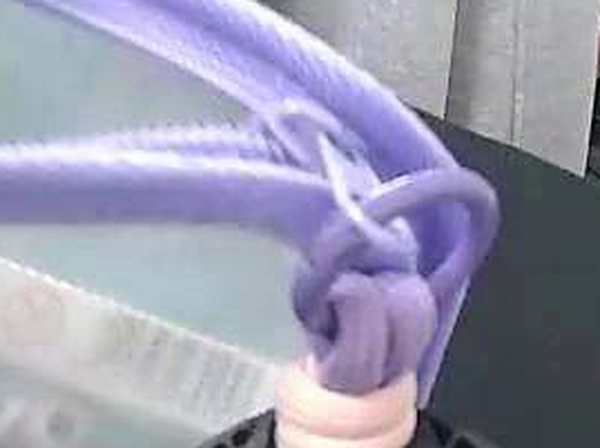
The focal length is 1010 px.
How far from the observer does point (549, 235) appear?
0.386m

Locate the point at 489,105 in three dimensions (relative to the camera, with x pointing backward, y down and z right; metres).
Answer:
(-0.607, -0.072, 0.115)

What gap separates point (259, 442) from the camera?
124 millimetres

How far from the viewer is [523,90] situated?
59.8 cm

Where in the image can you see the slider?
(324, 170)

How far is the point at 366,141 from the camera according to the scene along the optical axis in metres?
0.112

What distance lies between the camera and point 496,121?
1.994 ft

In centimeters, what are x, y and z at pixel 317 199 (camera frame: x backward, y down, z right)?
(-10.8, -0.3, 0.2)

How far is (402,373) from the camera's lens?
0.119 metres

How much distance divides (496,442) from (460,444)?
0.675 feet

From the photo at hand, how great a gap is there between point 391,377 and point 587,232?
29.0 centimetres

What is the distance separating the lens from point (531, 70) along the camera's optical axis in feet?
1.947

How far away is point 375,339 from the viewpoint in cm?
11.3
